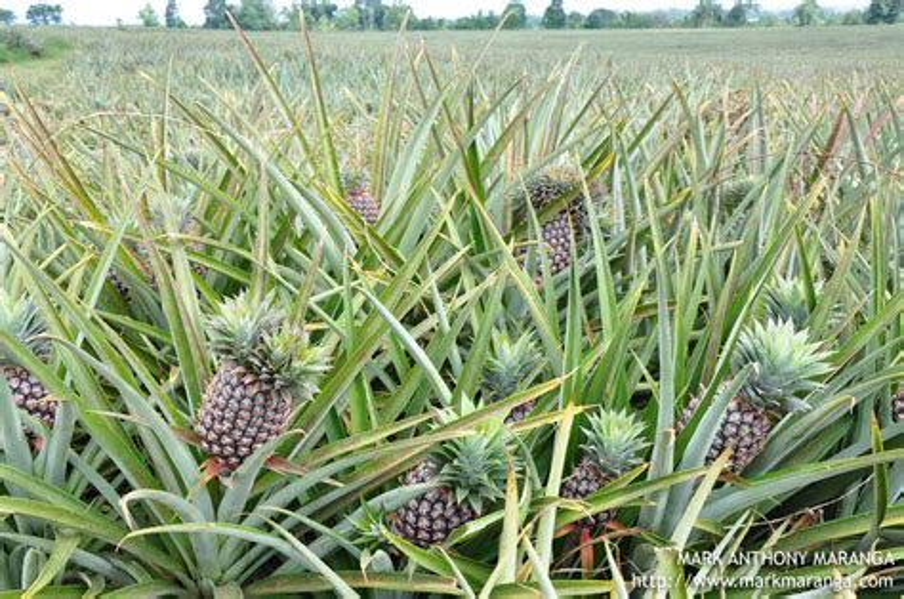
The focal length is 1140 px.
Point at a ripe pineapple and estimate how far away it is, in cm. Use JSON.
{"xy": [254, 378], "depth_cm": 161.4}
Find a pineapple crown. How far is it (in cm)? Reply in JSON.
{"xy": [267, 344], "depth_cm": 159.5}
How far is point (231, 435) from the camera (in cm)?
163.7
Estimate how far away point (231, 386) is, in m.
1.625
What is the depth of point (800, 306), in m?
2.022
